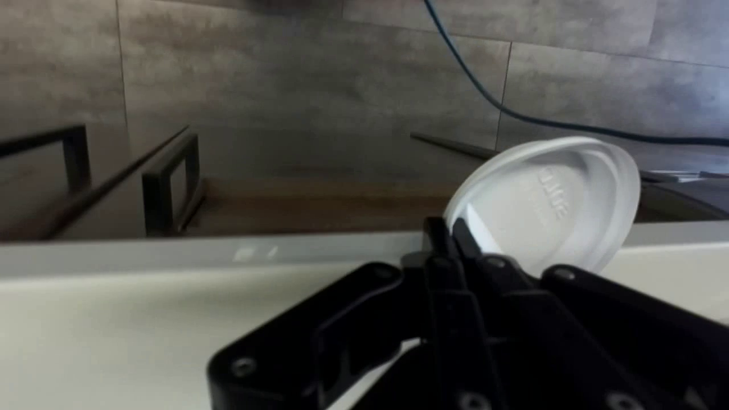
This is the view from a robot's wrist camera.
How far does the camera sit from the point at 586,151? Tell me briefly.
It's 17.3 centimetres away.

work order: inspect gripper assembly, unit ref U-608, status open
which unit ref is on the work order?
the unit ref is U-608.

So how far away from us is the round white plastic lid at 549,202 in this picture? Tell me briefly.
Somewhere near 17.8 centimetres.

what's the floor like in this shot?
it's a greyish floor that looks like big tiles or planks with thin dark seams.

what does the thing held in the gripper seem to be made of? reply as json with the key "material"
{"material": "plastic"}

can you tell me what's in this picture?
a black robot gripper holds a round white lid over the edge of a pale surface, with an open drawer or cabinet, dark handles and a blue cable on the grey floor below.

